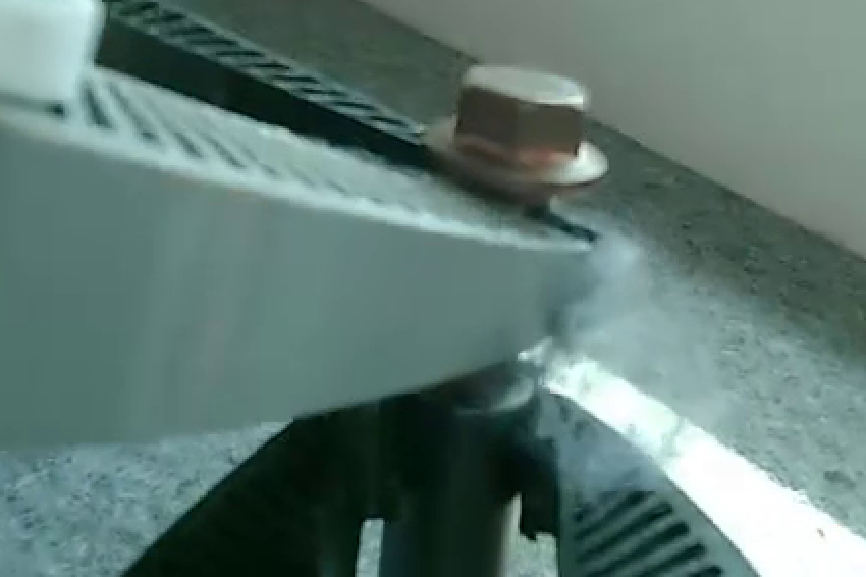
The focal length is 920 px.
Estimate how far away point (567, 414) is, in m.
0.114
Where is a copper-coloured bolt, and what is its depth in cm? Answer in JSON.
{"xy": [514, 137], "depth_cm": 9.5}
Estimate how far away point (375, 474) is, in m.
0.109
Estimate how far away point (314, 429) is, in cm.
10.8
